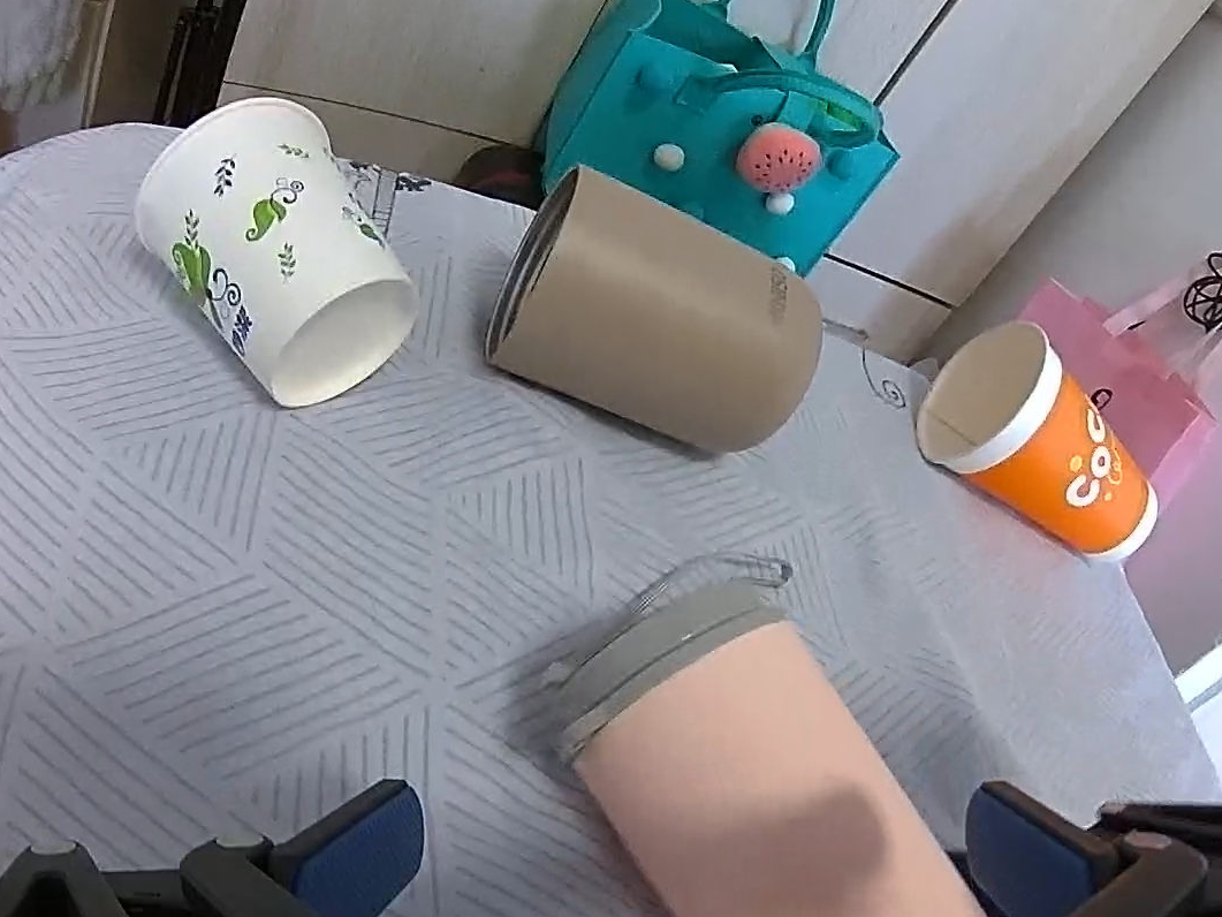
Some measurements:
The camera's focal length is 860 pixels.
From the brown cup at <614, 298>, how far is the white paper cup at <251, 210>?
11.3 cm
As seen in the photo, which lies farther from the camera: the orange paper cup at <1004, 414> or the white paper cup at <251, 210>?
the orange paper cup
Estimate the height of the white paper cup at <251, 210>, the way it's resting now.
6.2 cm
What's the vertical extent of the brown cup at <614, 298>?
7.1 cm
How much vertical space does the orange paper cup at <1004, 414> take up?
7.3 cm
